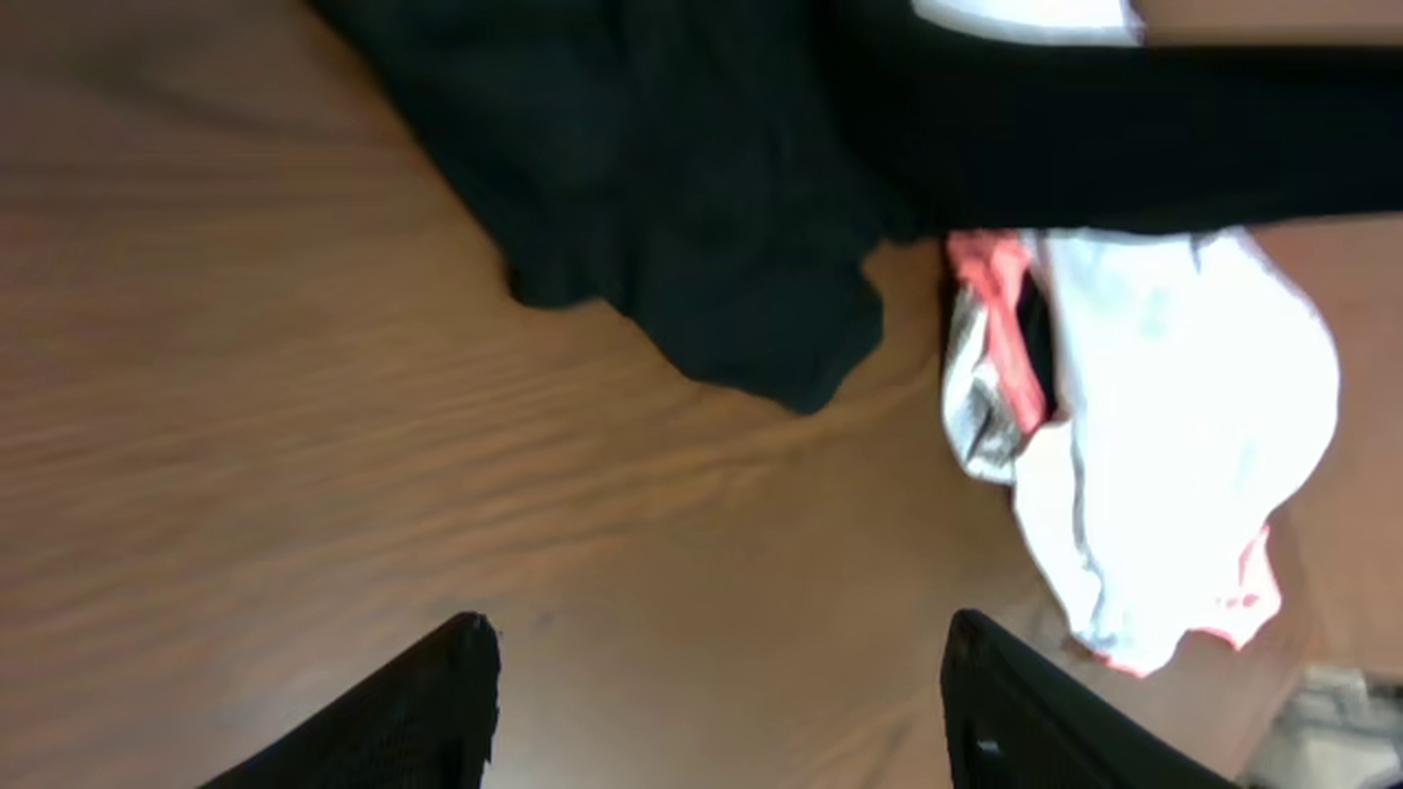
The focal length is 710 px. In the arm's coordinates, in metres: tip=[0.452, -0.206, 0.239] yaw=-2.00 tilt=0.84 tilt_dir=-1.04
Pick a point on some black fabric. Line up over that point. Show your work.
Black fabric: pixel (1162, 139)
Spot straight below the gripper: (388, 571)
Offset right in the image ≈ 0.249 m
Offset up in the image ≈ 0.178 m
Image right, in the arm's axes = (cos(yaw), sin(yaw)) = (cos(-2.00), sin(-2.00)) = (-0.416, -0.909)
Image up, in the arm's axes = (-sin(yaw), cos(yaw)) = (0.909, -0.416)
Move = offset right * image right + offset up * image up = 0.249 * (-0.416, -0.909) + 0.178 * (0.909, -0.416) = (0.058, -0.300) m
New position = tip + move = (0.452, -0.206) + (0.058, -0.300) = (0.510, -0.506) m
Length of the move = sqrt(0.058^2 + (-0.300)^2) = 0.306 m
Lined up to begin with (within 0.02 m)? 0.306 >= 0.02, so no
